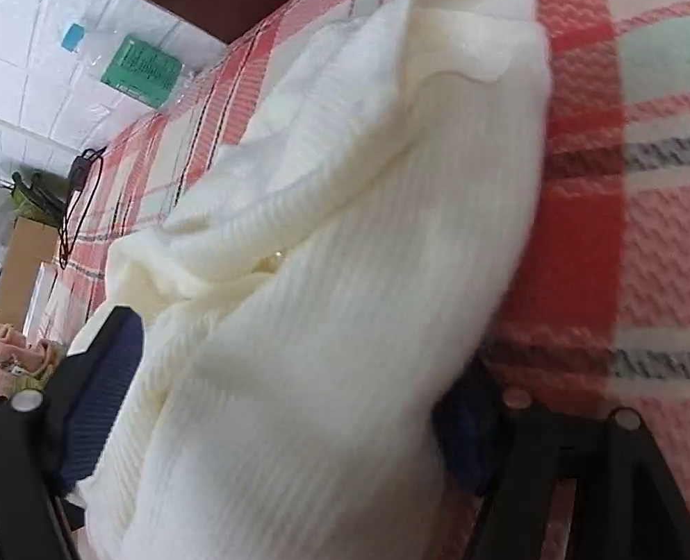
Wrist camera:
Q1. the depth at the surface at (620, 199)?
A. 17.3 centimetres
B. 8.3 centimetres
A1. B

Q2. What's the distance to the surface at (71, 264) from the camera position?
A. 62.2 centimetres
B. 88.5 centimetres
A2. A

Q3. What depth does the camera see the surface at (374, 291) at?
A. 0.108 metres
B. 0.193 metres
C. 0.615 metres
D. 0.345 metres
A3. A

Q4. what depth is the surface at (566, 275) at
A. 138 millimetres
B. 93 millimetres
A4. B

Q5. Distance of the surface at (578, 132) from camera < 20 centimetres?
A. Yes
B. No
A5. A

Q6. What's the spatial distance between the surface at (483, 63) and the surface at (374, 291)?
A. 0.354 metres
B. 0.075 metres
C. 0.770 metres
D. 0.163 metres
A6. B

